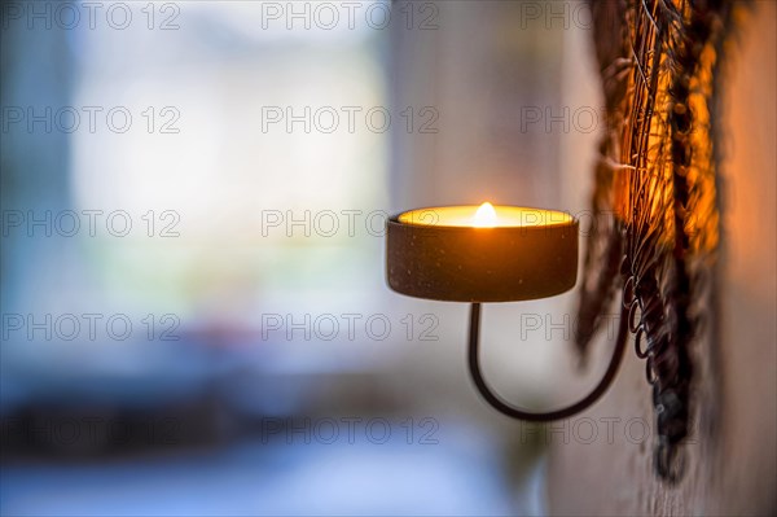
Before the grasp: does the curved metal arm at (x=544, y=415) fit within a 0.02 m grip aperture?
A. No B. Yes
A. No
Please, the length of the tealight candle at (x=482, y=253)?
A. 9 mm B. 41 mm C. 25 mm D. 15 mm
B. 41 mm
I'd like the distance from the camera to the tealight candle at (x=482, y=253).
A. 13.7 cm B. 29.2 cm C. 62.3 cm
B. 29.2 cm
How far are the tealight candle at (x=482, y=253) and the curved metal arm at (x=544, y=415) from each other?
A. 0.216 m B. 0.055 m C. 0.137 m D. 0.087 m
B. 0.055 m
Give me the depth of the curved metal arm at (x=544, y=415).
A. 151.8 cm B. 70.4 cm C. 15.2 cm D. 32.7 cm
D. 32.7 cm
